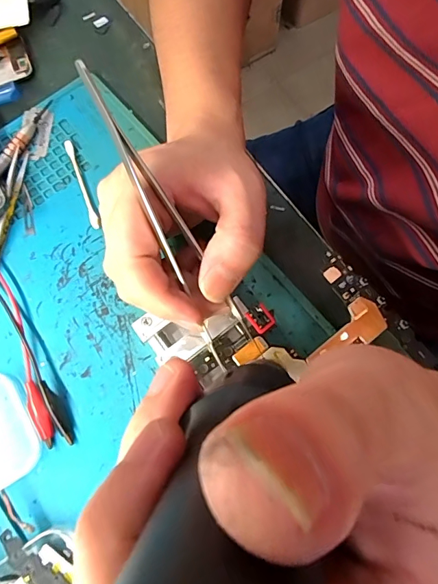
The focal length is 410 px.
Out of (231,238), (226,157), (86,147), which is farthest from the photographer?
(86,147)

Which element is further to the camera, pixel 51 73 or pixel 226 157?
pixel 51 73

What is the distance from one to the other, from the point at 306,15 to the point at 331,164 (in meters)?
1.10

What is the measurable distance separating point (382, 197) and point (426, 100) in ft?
0.27

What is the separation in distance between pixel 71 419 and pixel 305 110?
1169 millimetres

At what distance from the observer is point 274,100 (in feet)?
3.90

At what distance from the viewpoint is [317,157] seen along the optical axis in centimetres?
52.2

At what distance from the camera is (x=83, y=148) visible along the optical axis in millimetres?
293

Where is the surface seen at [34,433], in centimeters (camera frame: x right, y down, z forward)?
(-10.6, 8.1, 24.8)

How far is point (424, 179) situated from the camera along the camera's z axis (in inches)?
10.99

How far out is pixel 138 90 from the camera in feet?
1.00

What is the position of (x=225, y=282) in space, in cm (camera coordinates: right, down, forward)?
(0.3, -0.5, 18.4)

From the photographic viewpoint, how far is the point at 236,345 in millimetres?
232

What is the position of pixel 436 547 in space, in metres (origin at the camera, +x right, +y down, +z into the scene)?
(0.041, 0.048, 0.081)

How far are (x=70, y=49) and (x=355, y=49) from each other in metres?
0.22

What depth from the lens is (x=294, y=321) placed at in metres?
0.26

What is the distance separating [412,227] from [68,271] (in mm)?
247

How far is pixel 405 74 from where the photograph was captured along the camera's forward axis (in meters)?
0.26

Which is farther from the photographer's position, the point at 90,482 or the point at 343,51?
the point at 343,51

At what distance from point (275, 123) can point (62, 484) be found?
1.16 meters

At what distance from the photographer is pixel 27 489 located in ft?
0.80

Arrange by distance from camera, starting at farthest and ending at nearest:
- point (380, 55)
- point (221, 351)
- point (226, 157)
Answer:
1. point (380, 55)
2. point (221, 351)
3. point (226, 157)

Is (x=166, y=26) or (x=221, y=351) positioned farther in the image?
(x=166, y=26)
